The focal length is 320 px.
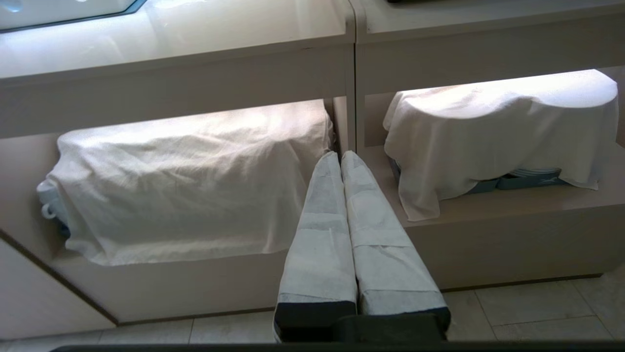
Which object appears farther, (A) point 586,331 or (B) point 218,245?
(A) point 586,331

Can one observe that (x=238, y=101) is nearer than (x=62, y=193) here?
Yes

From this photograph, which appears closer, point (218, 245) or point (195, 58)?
point (195, 58)

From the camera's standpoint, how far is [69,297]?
0.91m

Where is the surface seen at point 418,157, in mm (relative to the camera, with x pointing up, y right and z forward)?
(56, 263, 801)

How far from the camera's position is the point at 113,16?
68.6 cm

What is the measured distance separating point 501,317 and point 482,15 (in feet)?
3.08

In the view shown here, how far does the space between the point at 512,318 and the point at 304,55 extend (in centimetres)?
104.2

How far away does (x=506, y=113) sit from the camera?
2.367ft

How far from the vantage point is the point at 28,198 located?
78.6 centimetres

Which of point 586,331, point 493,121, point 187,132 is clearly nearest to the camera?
point 493,121

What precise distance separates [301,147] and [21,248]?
0.72 m

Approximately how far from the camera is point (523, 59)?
50.8 centimetres

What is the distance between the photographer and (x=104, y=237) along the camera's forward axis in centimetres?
83.5

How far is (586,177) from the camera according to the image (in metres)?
0.75

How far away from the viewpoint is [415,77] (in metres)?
0.52

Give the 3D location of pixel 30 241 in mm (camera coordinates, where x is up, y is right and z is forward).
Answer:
(-153, -702, 780)

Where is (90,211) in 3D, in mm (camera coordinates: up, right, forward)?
(-83, -575, 812)

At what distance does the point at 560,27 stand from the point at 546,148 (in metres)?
0.38

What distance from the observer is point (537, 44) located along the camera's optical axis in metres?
0.49

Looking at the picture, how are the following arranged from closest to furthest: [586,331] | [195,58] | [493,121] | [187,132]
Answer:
[195,58] < [493,121] < [187,132] < [586,331]

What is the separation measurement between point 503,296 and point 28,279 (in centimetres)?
140.8

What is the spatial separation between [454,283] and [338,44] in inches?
35.02
